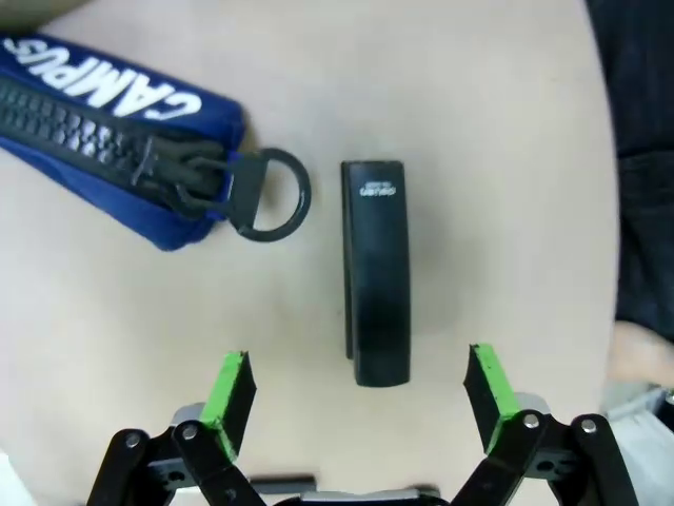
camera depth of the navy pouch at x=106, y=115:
12 cm
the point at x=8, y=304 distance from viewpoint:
22 cm
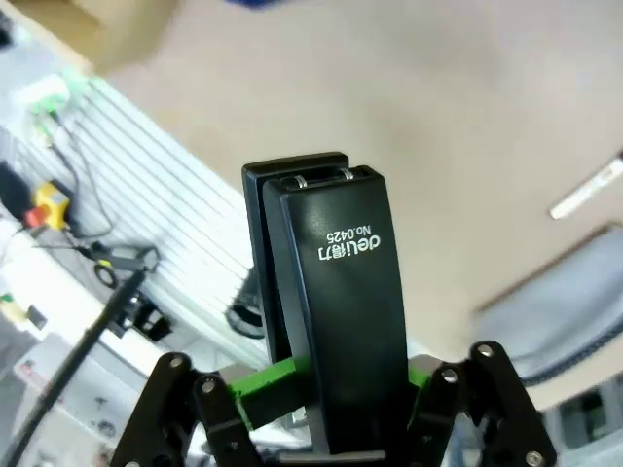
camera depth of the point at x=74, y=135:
54 cm
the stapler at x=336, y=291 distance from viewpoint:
9 cm
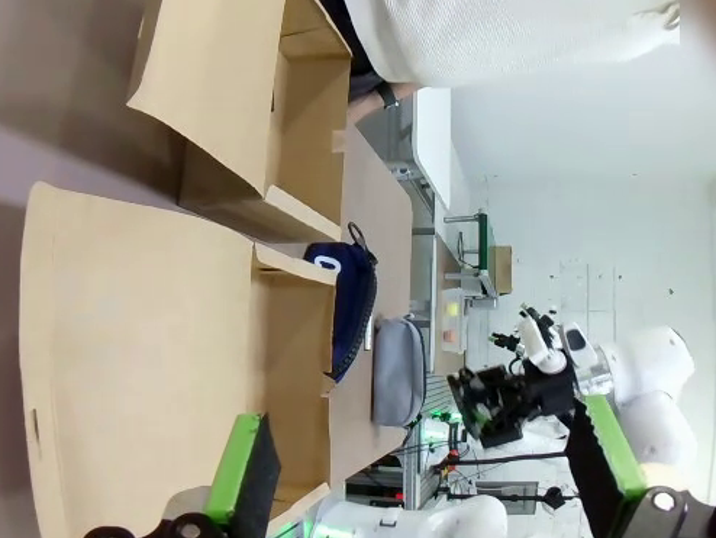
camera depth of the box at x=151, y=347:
29 cm
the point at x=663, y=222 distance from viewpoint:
323 cm
